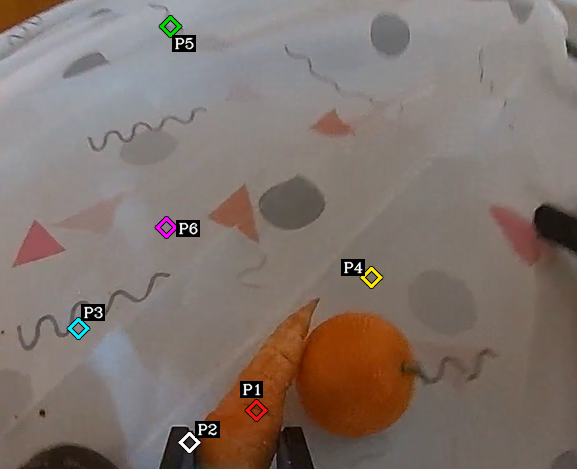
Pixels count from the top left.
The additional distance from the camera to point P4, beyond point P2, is 3.2 in.
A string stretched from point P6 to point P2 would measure 4.4 in.
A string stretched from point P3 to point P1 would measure 3.4 in.
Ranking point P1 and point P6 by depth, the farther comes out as point P6.
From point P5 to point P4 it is 8.4 in.
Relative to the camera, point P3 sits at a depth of 6.1 in.
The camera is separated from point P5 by 10.5 in.
